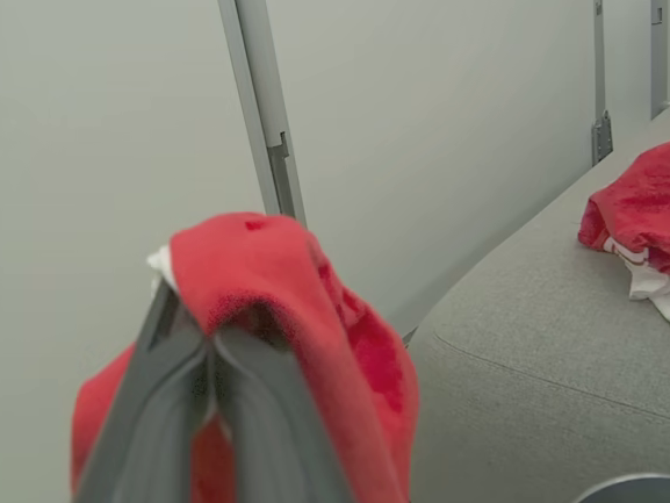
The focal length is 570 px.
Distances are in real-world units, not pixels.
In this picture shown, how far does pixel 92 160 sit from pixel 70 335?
0.18m

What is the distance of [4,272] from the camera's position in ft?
1.57

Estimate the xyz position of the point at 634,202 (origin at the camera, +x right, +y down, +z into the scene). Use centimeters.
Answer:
(25.0, -4.3, 53.3)

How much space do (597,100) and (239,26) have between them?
1.18m

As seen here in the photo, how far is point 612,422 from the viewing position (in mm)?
466

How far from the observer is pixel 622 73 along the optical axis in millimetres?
1536

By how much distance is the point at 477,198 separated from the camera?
1.16 metres

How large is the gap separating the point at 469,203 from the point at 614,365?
0.67m

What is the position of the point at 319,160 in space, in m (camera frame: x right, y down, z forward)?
(-0.022, -0.127, 0.799)

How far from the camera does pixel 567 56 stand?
4.490 feet

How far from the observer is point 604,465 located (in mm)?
467

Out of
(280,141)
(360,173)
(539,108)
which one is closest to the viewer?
(280,141)

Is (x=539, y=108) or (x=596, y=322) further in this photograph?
(x=539, y=108)

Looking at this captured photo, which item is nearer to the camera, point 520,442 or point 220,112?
point 520,442

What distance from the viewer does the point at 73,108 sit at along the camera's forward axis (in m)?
0.51

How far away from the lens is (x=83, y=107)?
515 millimetres

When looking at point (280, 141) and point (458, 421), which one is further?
point (280, 141)

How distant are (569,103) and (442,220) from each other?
570 millimetres

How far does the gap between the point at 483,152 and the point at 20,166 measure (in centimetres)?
88.0

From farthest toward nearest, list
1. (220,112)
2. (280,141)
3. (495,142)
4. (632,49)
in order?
(632,49) → (495,142) → (280,141) → (220,112)

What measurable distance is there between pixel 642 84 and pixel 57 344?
150.4 cm

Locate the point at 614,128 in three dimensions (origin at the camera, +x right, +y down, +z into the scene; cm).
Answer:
(72.1, -32.6, 162.7)

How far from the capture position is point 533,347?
527mm
